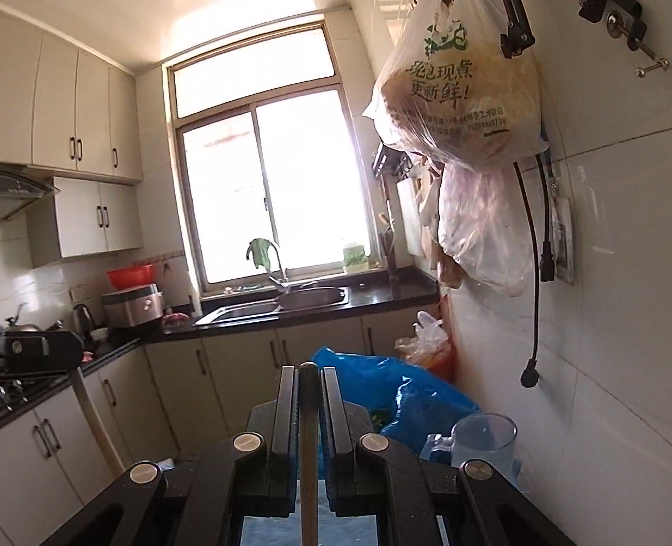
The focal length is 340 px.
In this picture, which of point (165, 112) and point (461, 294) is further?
point (165, 112)

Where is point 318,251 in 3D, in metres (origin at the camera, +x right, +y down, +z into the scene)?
(-0.109, -0.129, 2.037)

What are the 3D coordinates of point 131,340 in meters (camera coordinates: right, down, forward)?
(-1.011, 0.331, 1.416)

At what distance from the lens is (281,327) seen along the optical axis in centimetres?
141.9

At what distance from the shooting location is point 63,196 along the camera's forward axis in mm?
1255

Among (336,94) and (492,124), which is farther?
(336,94)

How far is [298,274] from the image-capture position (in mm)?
2044

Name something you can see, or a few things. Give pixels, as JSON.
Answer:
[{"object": "chopstick", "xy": [309, 501]}]

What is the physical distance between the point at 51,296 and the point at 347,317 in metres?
1.65

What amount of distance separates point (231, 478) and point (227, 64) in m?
2.49

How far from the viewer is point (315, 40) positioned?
73.39 inches

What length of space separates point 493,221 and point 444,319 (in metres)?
0.78

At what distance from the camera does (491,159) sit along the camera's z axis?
41.2 centimetres

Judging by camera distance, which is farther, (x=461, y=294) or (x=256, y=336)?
(x=256, y=336)

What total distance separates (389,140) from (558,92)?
0.955ft

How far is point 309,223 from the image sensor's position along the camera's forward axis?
6.615 feet

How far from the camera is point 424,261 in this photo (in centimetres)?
155.8

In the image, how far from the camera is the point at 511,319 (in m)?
0.65
